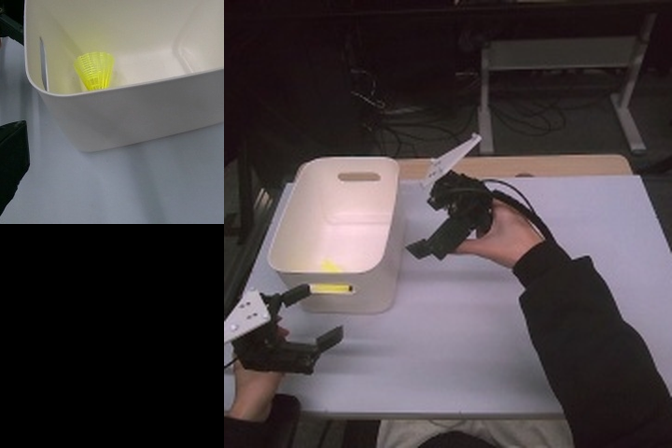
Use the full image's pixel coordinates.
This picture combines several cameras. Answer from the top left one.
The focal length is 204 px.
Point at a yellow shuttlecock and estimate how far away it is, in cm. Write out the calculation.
Position in the image: (94, 70)
Edge pixels: (77, 73), (112, 68)
Apparent size = √((112 − 77)² + (73 − 68)²) = 35 px
Actual size ≈ 5.2 cm
Depth = focal length × actual size / apparent size = 204 × 5.2 / 35 = 30.3 cm
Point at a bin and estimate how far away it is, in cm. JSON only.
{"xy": [171, 93], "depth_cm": 17.4}
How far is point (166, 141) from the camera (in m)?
0.286
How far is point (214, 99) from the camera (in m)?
0.207
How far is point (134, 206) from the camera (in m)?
0.244
